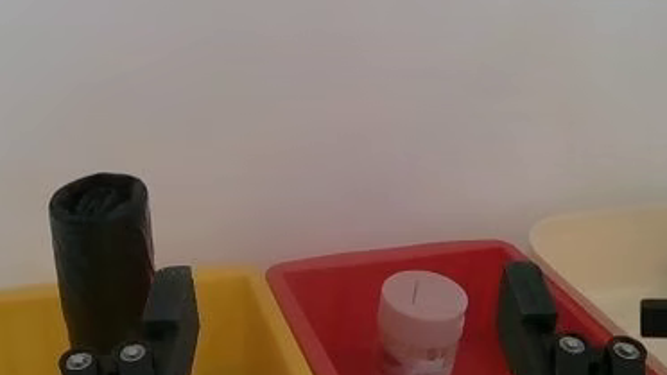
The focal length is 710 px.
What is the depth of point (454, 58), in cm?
48.8
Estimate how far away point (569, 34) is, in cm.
51.8
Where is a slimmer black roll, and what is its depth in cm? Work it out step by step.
Location: (101, 218)
Edge pixels: (55, 267), (152, 258)
Size in the image = sqrt((152 - 55)^2 + (267 - 258)^2) = 97 px
True size ≈ 4.3 cm
Distance from the camera = focal length * true size / size in the image = 710 * 4.3 / 97 = 31.5 cm
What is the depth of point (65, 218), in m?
0.308
